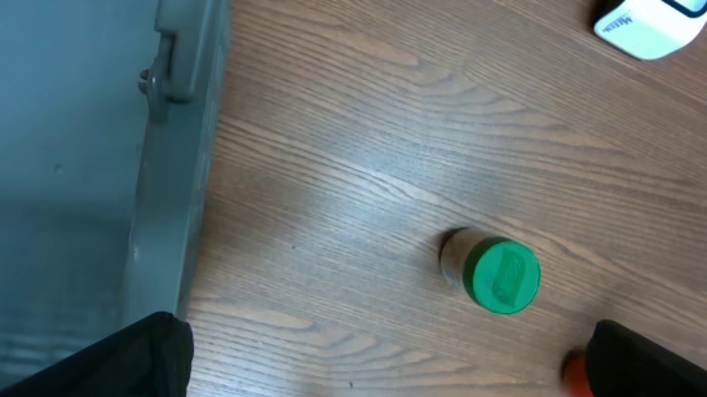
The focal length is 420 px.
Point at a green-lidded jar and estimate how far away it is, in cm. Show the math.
Position in the image: (489, 264)
Edges: (443, 246), (536, 293)
Apparent span = sqrt((536 - 443)^2 + (293 - 246)^2) = 104 px
Actual span: about 9.8 cm
Depth = focal length * actual span / apparent span = 420 * 9.8 / 104 = 39.6 cm
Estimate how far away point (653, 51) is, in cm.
45.3
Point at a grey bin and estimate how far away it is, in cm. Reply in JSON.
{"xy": [92, 150], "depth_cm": 35.9}
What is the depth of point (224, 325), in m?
0.40
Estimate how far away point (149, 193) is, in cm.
12.8
